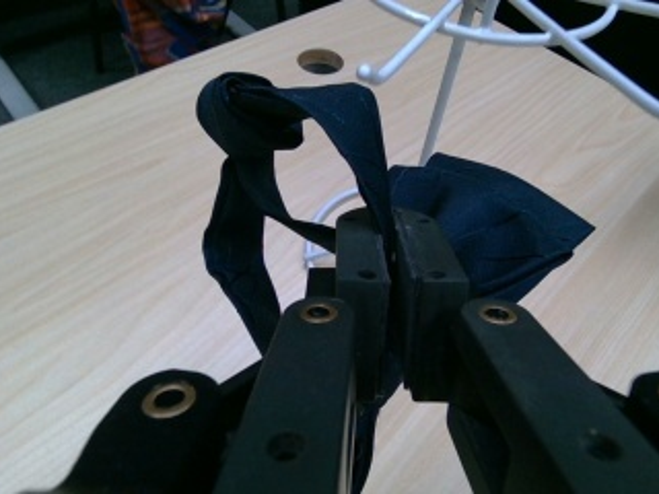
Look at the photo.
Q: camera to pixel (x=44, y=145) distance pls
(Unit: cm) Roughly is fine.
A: 38 centimeters.
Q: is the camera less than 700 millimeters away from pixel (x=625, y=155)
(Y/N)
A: Y.
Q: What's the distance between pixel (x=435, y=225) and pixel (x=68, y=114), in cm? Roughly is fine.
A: 41 centimeters.
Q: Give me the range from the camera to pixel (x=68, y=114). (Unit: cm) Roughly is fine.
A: 40 centimeters.
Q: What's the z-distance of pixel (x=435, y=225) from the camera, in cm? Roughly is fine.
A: 10 centimeters.
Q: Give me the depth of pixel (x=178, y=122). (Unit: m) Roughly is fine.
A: 0.41 meters.
